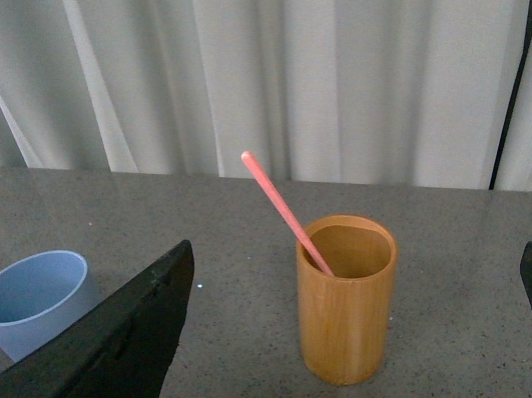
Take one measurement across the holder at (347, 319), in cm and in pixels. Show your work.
Real span: about 7.5 cm
Edge pixels: (299, 300), (391, 300)
Apparent span = 391 - 299 = 92 px
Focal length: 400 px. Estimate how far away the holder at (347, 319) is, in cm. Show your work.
Distance = focal length * real span / apparent span = 400 * 7.5 / 92 = 32.6 cm
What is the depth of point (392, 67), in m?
0.570
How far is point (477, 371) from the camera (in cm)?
36.2
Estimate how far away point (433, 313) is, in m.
0.420
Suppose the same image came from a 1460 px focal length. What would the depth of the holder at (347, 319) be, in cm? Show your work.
Distance = focal length * real span / apparent span = 1460 * 7.5 / 92 = 119.0 cm
